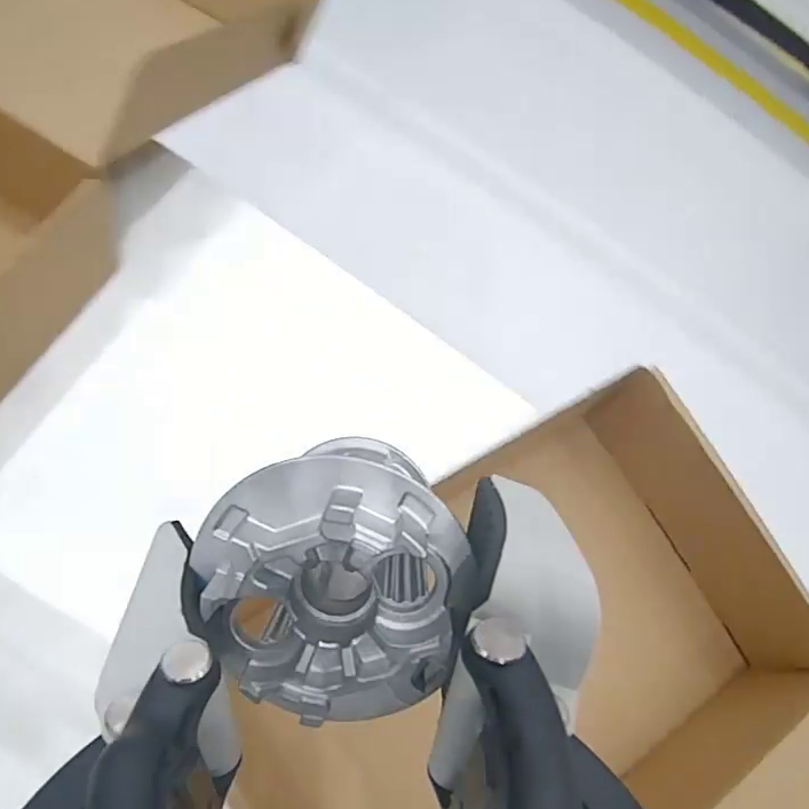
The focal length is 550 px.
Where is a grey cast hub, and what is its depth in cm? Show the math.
Location: (331, 562)
Opposite edges: (285, 462), (389, 713)
Size in the image = √((389 − 285)² + (713 − 462)²) = 272 px
Real size ≈ 5.4 cm
Distance from the camera = focal length × real size ÷ size in the image = 550 × 5.4 ÷ 272 = 10.9 cm
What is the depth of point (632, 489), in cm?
34.7
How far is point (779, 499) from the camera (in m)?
0.98
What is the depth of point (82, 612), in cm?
29.1
